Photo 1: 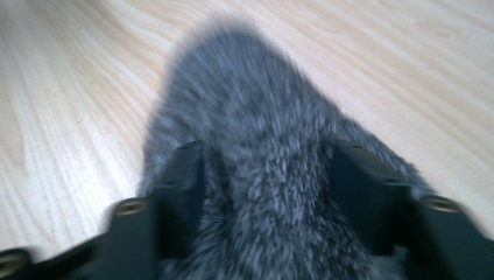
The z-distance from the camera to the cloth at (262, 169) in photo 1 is 5 in.
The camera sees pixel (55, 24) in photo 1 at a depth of 8 in.
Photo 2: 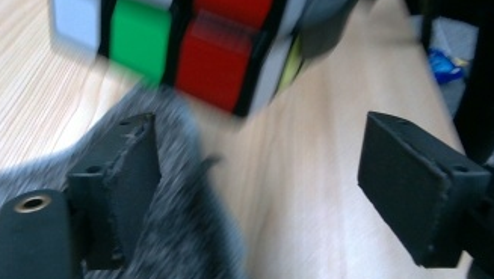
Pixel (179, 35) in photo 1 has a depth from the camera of 8 in.
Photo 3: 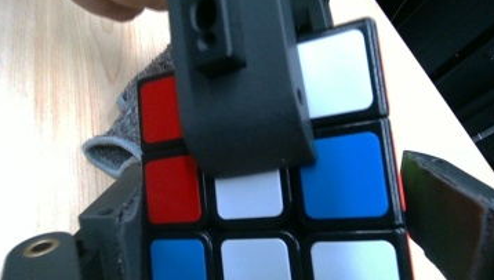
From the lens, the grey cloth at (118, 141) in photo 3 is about 6 in away.
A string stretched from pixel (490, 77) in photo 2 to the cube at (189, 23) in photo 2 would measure 16 in.
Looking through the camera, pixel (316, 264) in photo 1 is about 4 in away.
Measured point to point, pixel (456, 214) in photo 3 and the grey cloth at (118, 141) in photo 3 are 6 in apart.
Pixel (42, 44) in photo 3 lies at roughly 8 in from the camera.
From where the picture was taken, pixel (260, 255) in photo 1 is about 4 in away.
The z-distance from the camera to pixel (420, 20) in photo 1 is 8 in.
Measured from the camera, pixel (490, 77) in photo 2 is 14 in away.
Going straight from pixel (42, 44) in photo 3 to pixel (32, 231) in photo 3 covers 5 in.
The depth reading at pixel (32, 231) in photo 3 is 6 in.
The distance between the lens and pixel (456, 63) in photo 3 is 52 in.
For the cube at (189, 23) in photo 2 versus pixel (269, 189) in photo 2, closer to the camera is the cube at (189, 23) in photo 2.
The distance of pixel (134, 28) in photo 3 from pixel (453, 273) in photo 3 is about 10 in.
